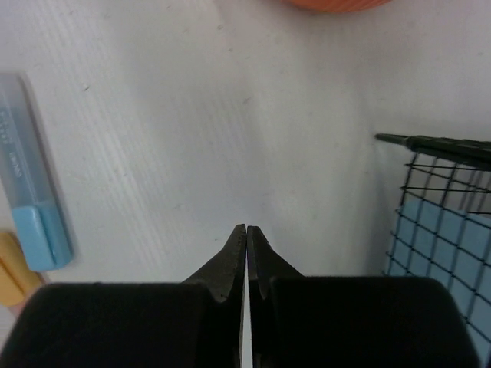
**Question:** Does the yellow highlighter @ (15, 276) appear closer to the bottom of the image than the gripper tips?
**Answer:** Yes

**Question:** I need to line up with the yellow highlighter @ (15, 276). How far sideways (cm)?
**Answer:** Left by 14.1 centimeters

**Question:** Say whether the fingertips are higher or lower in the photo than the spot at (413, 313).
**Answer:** Higher

